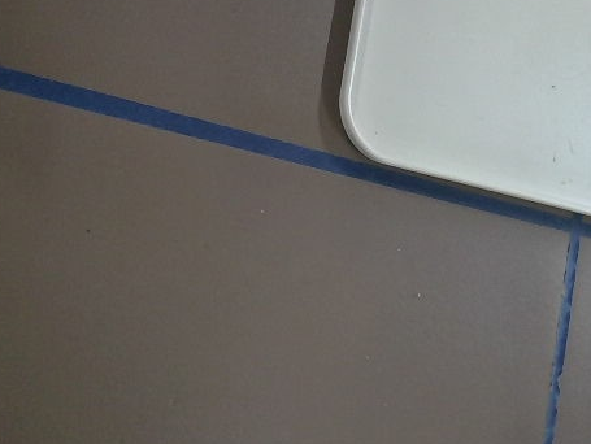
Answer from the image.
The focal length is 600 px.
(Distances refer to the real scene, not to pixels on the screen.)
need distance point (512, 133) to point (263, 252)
approximately 186 millimetres
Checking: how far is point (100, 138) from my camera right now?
approximately 279 millimetres
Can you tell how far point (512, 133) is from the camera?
approximately 389 millimetres
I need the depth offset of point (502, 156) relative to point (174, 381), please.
approximately 87 millimetres
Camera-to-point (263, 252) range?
approximately 317 millimetres
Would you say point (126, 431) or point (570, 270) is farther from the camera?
point (570, 270)
